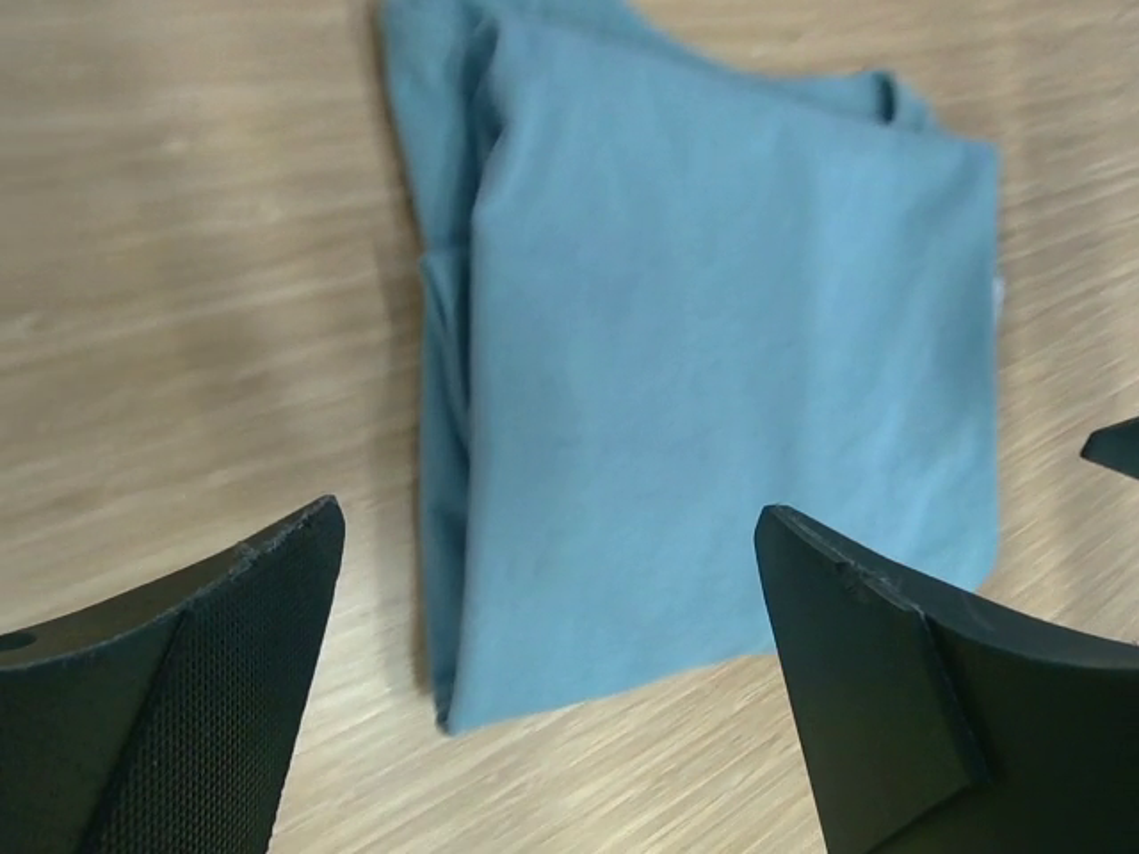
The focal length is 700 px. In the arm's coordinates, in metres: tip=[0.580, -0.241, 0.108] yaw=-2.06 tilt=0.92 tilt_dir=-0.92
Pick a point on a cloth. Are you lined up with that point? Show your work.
Cloth: pixel (709, 306)
Going straight down, the gripper lands at: (439, 475)
Offset right in the image ≈ 0.089 m
Offset up in the image ≈ 0.053 m
Image right, in the arm's axes = (cos(yaw), sin(yaw)) = (cos(-2.06), sin(-2.06)) = (-0.470, -0.883)
Image up, in the arm's axes = (-sin(yaw), cos(yaw)) = (0.883, -0.470)
Move = offset right * image right + offset up * image up = 0.089 * (-0.470, -0.883) + 0.053 * (0.883, -0.470) = (0.005, -0.103) m
Target = tip + move = (0.580, -0.241) + (0.005, -0.103) = (0.585, -0.344) m
Distance to move = sqrt(0.005^2 + (-0.103)^2) = 0.103 m
Lined up (within 0.02 m)? 0.103 >= 0.02, so no
